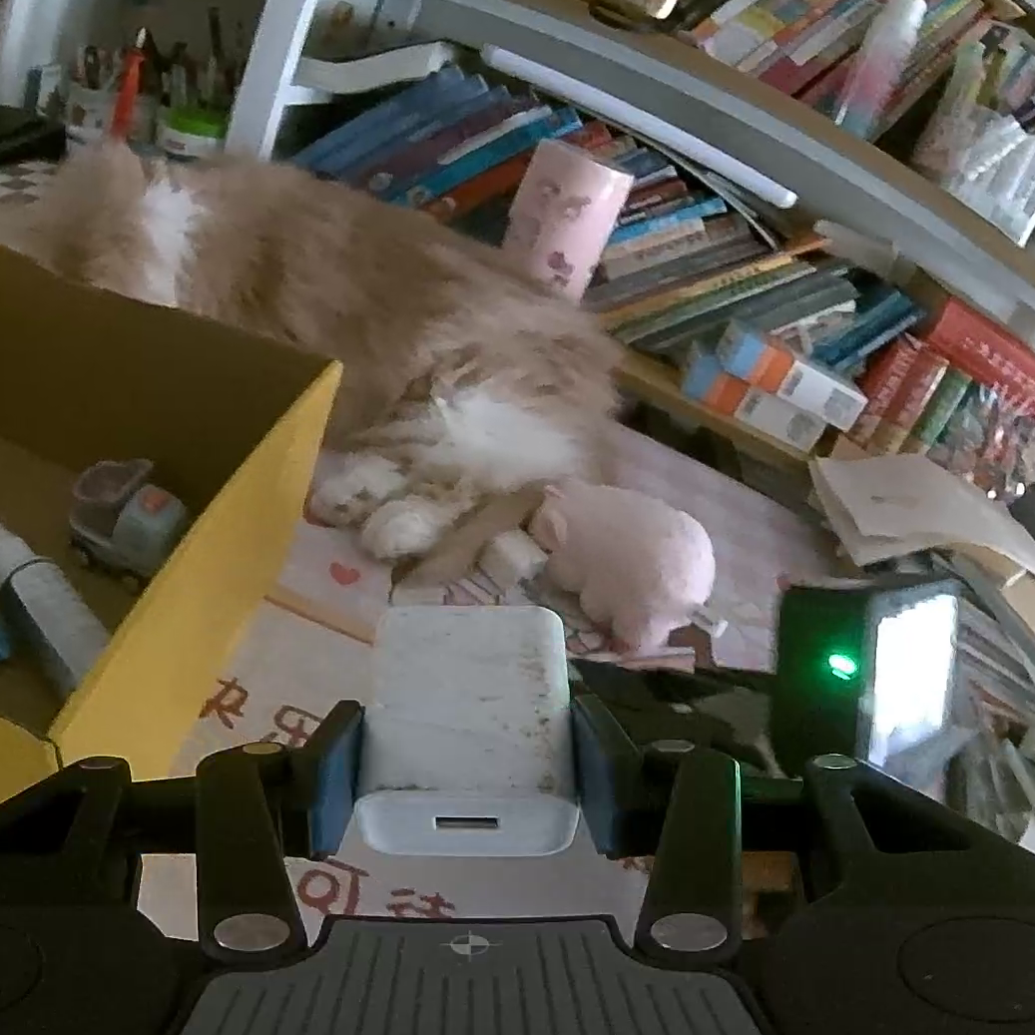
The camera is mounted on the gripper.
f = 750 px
Suppose a depth sensor's output is colored so far things are bright and near things are dark. Which of the pink plush pig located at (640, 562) or the white charger block located at (468, 716) shows up brighter? The pink plush pig
Which would need a smaller patch of clear table to be put down, the pink plush pig or the white charger block located at (468, 716)? The white charger block
If the white charger block located at (468, 716)'s image x-coordinate (increasing rightward) were mistakenly reported using the pink plush pig's, would the value be too large or too small? Too large
To push the pink plush pig away from the white charger block located at (468, 716), which side of the pink plush pig does my hand go on, right or left, from the camera's view? Left
Comparing the white charger block located at (468, 716) with the pink plush pig, is it an error to call the white charger block located at (468, 716) the smaller one? No
Would a camera move just long enough to touch the pink plush pig be too short to touch the white charger block located at (468, 716)? No
